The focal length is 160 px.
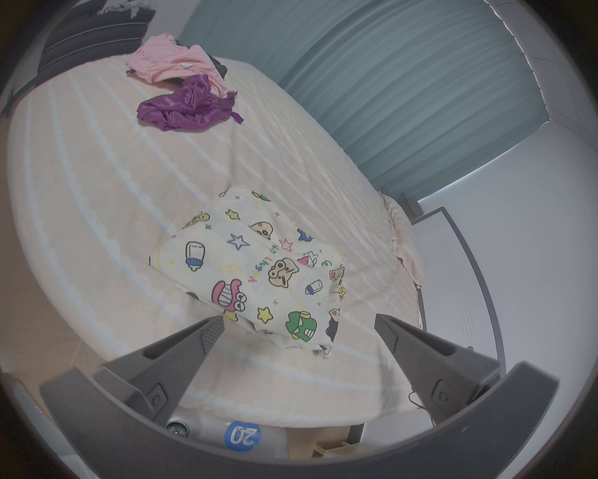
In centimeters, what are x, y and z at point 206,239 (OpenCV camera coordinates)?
(-11.6, 0.0, 18.9)

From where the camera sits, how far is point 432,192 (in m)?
1.39

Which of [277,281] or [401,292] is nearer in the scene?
[277,281]

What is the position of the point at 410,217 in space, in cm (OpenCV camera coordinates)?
(110.2, -21.2, 137.2)

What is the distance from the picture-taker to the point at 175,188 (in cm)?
21.6

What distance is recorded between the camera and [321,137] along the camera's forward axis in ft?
2.87

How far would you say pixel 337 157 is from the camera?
0.89 metres

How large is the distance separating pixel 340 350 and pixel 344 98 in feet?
5.44

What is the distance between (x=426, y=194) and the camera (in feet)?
4.71

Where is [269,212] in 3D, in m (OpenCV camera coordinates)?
(-0.048, -0.046, 0.273)

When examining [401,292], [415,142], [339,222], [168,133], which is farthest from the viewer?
[415,142]

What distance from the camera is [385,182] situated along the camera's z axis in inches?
59.65

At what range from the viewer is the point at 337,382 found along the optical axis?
0.26 m

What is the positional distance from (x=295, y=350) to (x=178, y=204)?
299mm

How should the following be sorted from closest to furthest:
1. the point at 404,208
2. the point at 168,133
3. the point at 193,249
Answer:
the point at 193,249
the point at 168,133
the point at 404,208

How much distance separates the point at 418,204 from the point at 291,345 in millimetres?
1808

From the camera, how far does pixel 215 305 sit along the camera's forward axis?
0.18 meters

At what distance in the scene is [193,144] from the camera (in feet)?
0.88

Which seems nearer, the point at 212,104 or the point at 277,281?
the point at 277,281

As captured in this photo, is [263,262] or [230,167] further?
[230,167]

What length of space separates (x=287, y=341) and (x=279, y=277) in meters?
0.10

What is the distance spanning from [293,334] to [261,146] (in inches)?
18.17

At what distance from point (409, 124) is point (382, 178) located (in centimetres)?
58.4
